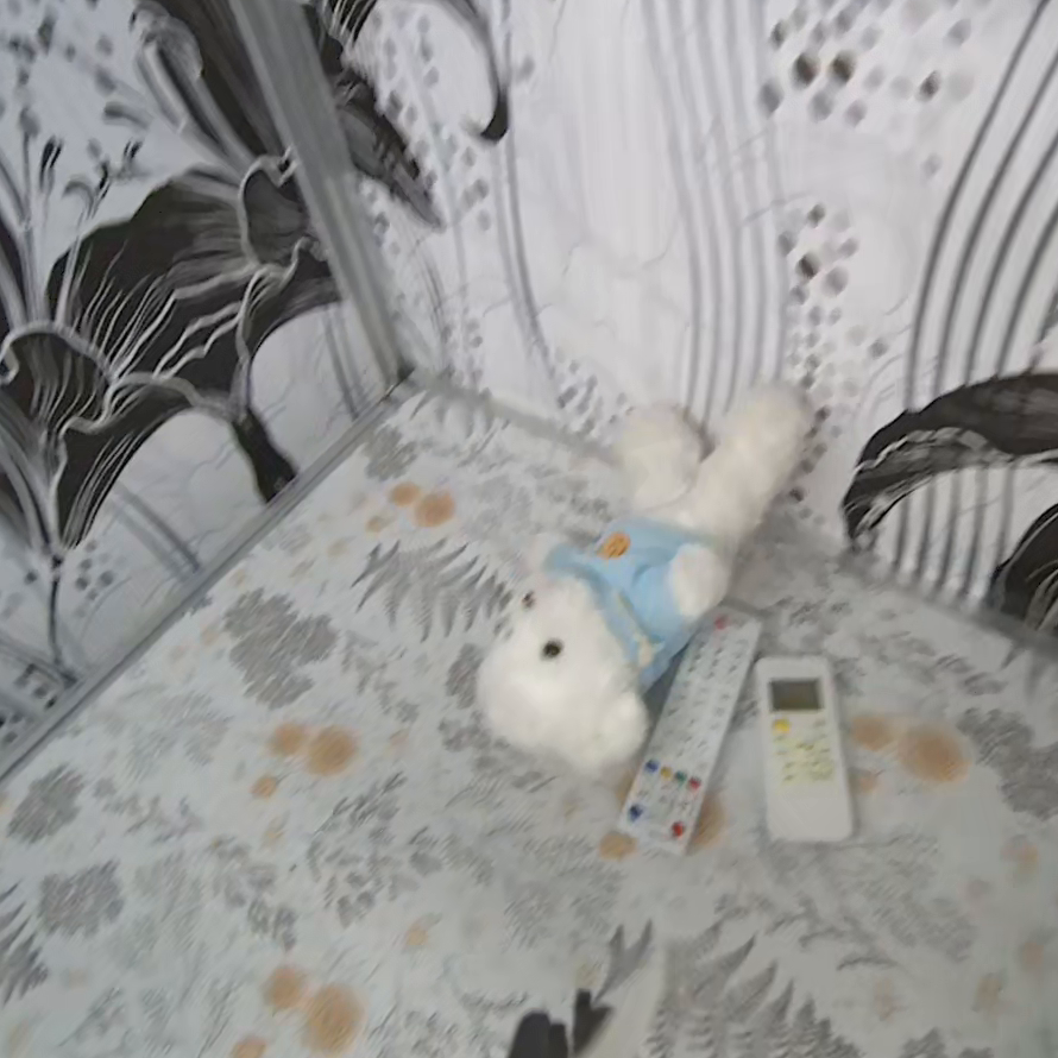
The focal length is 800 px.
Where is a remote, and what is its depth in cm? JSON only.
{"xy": [806, 779], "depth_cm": 53.8}
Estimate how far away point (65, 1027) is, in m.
0.532
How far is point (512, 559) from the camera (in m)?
0.703
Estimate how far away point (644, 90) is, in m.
0.522
